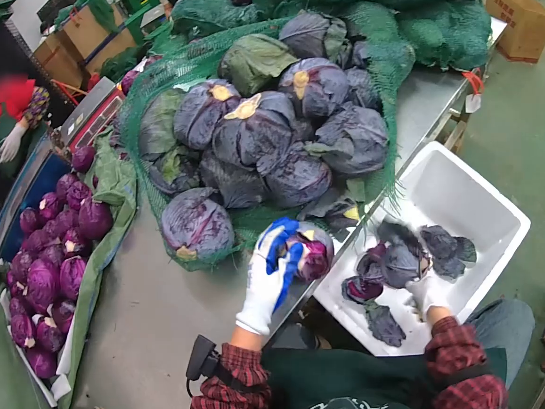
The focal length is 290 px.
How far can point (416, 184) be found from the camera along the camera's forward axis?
913mm

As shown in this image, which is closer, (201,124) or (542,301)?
(201,124)

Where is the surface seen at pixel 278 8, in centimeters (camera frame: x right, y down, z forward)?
(-2.0, -50.2, 62.5)

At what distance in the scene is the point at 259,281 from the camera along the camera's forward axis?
409 mm

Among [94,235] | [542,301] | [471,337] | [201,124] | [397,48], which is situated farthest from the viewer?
[542,301]

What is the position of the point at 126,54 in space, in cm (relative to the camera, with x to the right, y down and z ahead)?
(-163.4, -153.0, 246.3)

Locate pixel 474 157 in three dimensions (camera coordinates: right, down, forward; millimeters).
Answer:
(1151, -296, 1367)

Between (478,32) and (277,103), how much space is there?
2.025ft

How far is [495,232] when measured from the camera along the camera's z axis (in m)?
0.72

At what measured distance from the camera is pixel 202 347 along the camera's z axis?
0.38 meters

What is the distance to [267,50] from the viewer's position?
51.3cm

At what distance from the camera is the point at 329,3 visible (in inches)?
22.07

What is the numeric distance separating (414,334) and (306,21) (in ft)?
3.16

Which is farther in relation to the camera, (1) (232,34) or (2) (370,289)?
(2) (370,289)

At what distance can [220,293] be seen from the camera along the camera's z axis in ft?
1.81

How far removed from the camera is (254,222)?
0.58 m

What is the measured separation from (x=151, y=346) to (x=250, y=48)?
0.64 metres

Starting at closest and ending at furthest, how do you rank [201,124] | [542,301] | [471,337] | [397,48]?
1. [471,337]
2. [201,124]
3. [397,48]
4. [542,301]

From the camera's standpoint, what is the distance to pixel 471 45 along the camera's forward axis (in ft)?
1.76

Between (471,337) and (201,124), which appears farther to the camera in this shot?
(201,124)

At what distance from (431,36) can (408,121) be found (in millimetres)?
238

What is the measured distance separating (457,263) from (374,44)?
0.78 metres

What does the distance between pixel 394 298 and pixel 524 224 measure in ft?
1.67
